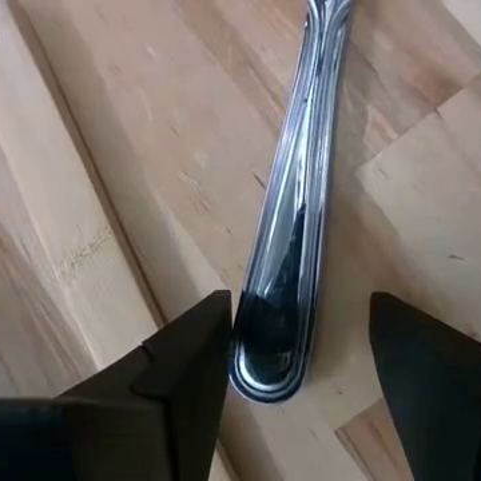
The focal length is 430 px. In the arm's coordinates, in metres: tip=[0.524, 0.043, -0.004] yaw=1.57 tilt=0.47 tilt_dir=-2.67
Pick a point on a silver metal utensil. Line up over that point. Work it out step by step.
Silver metal utensil: pixel (291, 226)
Spot straight below the gripper: (307, 319)
Gap right in the picture ~ 0.000 m
Gap up in the picture ~ 0.021 m
Picture right, in the arm's axes = (cos(yaw), sin(yaw)) = (cos(1.57), sin(1.57)) = (0.001, 1.000)
Picture up, in the arm's axes = (-sin(yaw), cos(yaw)) = (-1.000, 0.001)
Move = gap right * picture right + gap up * picture up = 0.000 * (0.001, 1.000) + 0.021 * (-1.000, 0.001) = (-0.021, 0.000) m
Goal = tip + move = (0.524, 0.043) + (-0.021, 0.000) = (0.503, 0.043) m
Length of the move = sqrt((-0.021)**2 + 0.000**2) = 0.021 m
Lined up before moving (within 0.02 m)? 0.021 >= 0.02, so no
